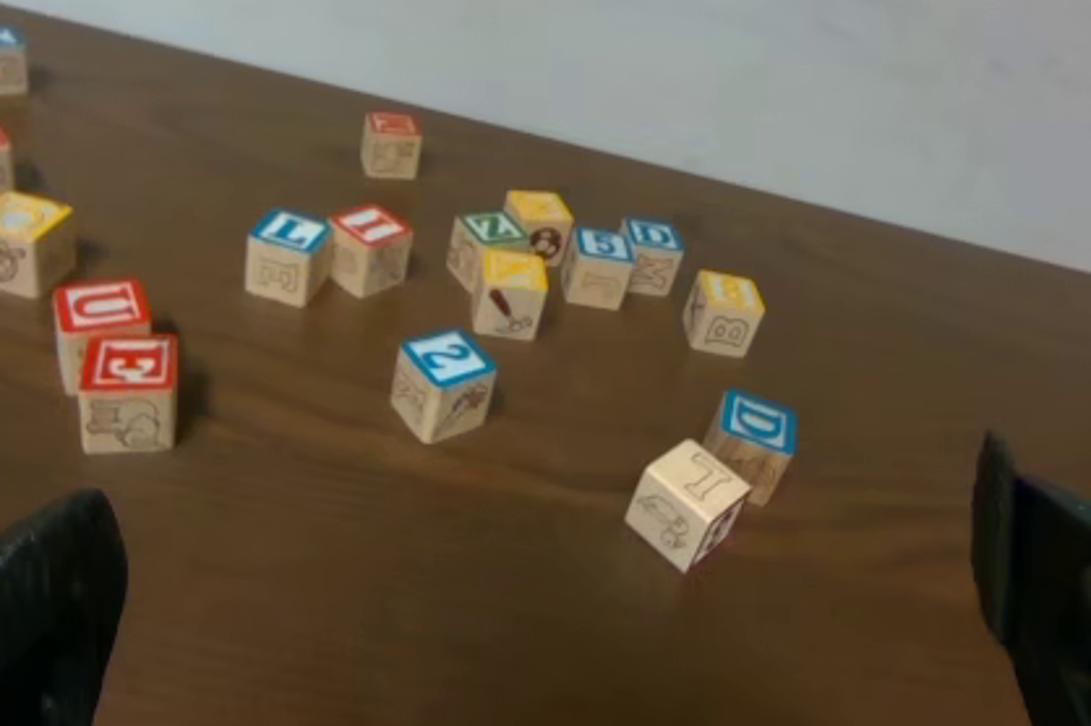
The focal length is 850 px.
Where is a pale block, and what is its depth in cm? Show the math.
Pixel: (724, 301)
Edge pixels: (711, 351), (735, 279)
Size in the image = sqrt((735 - 711)**2 + (351 - 279)**2) = 76 px
Actual size ~ 3.9 cm
Depth = focal length * actual size / size in the image = 850 * 3.9 / 76 = 43.6 cm
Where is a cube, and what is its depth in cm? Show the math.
Pixel: (690, 492)
Edge pixels: (652, 545), (717, 463)
Size in the image = sqrt((717 - 652)**2 + (545 - 463)**2) = 105 px
Actual size ~ 3.9 cm
Depth = focal length * actual size / size in the image = 850 * 3.9 / 105 = 31.6 cm
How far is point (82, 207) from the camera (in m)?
0.42
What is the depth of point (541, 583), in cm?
29.5
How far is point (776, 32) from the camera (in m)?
0.56
